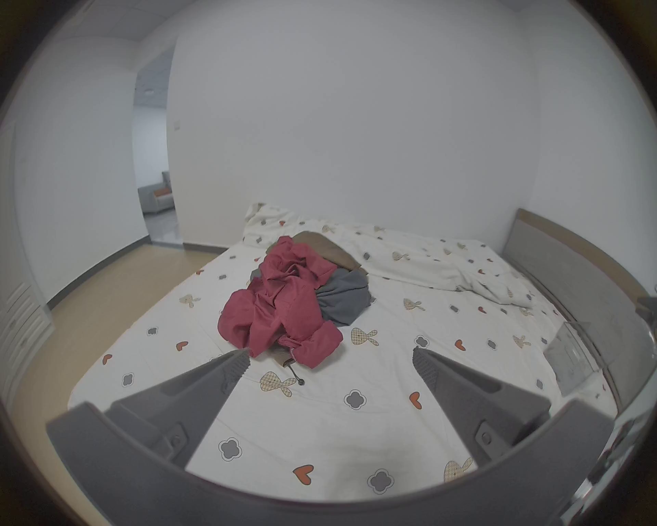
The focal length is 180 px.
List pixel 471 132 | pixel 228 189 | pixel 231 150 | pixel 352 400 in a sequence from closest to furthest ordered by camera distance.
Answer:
pixel 352 400, pixel 471 132, pixel 231 150, pixel 228 189

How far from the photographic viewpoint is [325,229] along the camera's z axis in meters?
1.009

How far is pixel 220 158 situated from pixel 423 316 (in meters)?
1.647

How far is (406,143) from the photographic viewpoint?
3.020 feet

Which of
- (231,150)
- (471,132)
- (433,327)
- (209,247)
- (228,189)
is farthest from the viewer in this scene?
(209,247)

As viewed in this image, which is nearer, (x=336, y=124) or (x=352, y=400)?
(x=352, y=400)

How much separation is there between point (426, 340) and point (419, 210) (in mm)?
921

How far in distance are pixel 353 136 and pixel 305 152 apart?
1.063 feet

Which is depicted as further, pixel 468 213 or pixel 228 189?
pixel 228 189

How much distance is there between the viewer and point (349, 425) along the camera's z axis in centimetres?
27.6

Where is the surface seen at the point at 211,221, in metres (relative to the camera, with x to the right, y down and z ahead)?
(-1.074, -0.390, 1.438)

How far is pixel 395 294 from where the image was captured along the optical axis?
66.4cm

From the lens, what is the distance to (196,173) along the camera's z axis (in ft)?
3.991

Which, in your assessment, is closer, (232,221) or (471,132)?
(471,132)

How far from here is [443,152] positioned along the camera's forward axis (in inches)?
35.37

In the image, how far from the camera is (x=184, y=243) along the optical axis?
1.652m

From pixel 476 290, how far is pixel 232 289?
103.8 centimetres

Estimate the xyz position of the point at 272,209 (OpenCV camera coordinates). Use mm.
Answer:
(-366, -358, 1102)

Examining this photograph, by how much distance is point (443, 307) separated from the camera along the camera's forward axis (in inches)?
23.65

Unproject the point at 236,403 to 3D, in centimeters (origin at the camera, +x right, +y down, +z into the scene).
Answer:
(-19.4, 29.5, 28.8)

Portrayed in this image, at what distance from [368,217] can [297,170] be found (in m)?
0.580

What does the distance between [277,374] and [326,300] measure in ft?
0.723

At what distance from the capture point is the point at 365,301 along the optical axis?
1.816 ft
